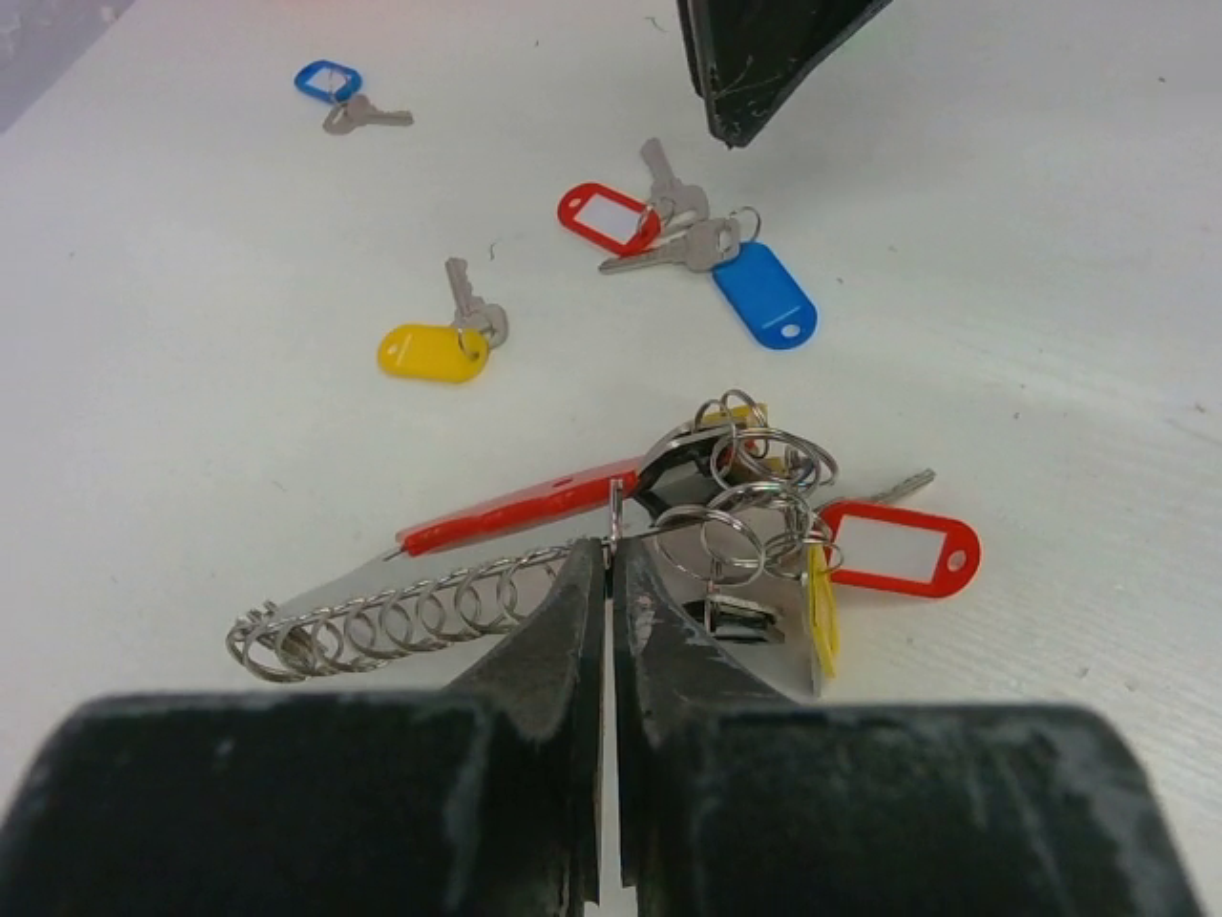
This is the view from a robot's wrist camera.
Prompt: the blue-tagged key near (778, 314) broader than 1 centimeter
(Y/N)
Response: Y

Prompt: Which is closest to the camera between the blue-tagged key near (778, 314) and the red-tagged key near (596, 211)? Use a full sentence.
Response: Of the blue-tagged key near (778, 314) and the red-tagged key near (596, 211), the one in front from the camera's view is the blue-tagged key.

Prompt: Between the red-tagged key near (596, 211) and the blue-rimmed tag key near (302, 81), how far is it in centimetres? Use a full sentence.
Response: In the real scene, the blue-rimmed tag key near (302, 81) and the red-tagged key near (596, 211) are separated by 21.3 centimeters, point to point.

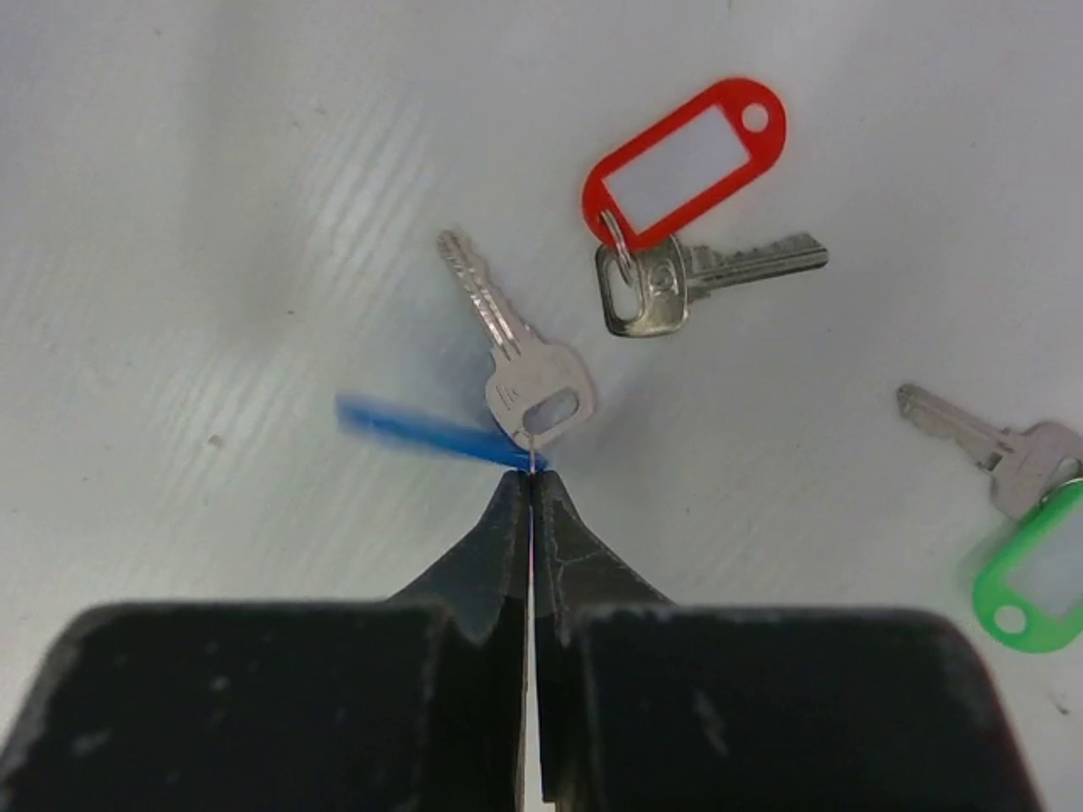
Prompt: the red-tagged key near (720, 139) broader than 4 centimeters
(Y/N)
Response: N

Prompt: Between the blue-tagged key near (366, 415) and the red-tagged key near (720, 139), how far is it in centimetres? Use a full sentence.
Response: In the real scene, the red-tagged key near (720, 139) and the blue-tagged key near (366, 415) are separated by 10.1 centimeters, point to point.

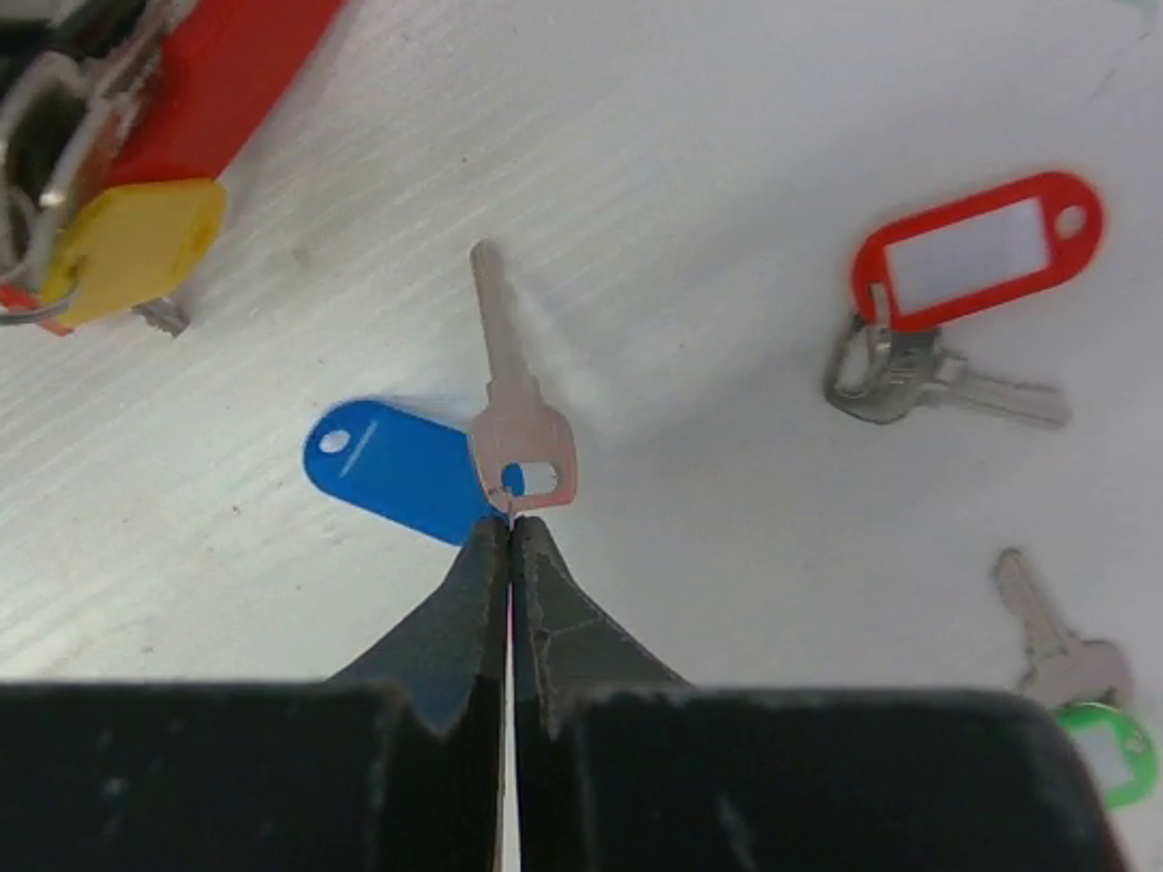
Prompt: Between the blue-tagged key near (378, 457) and the green tag near (1114, 744), how far is it in centimetres? Use a full sentence.
Response: In the real scene, the green tag near (1114, 744) and the blue-tagged key near (378, 457) are separated by 18.1 centimeters, point to point.

